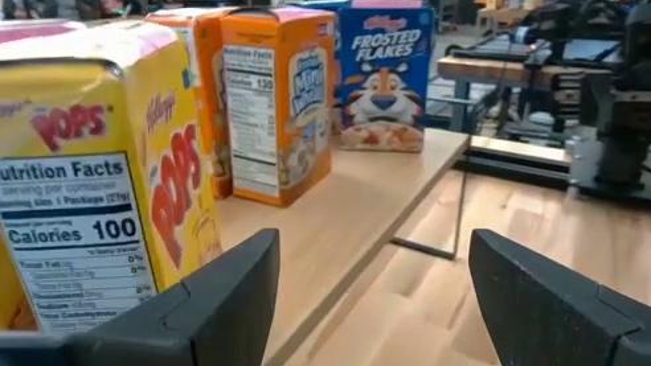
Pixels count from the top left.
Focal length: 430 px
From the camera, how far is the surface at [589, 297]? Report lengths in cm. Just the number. 7
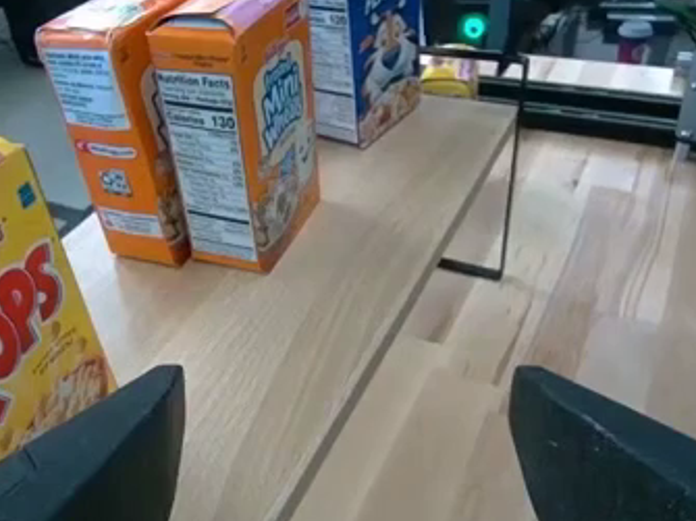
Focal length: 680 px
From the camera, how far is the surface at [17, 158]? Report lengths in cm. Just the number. 20
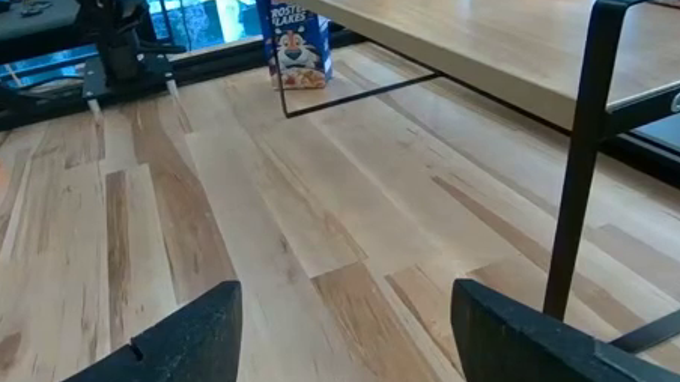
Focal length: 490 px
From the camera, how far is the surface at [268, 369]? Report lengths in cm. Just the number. 27
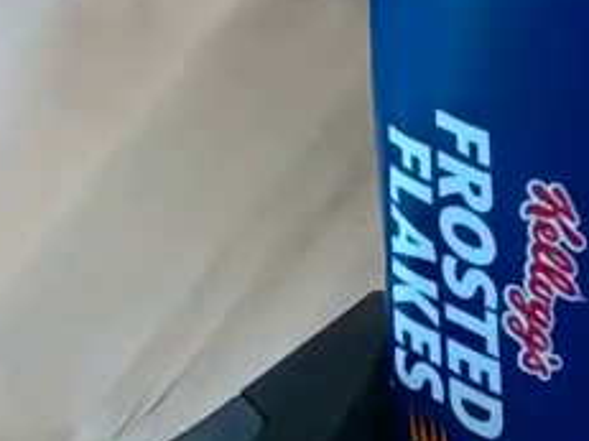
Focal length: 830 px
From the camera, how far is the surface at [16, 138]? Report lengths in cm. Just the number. 28
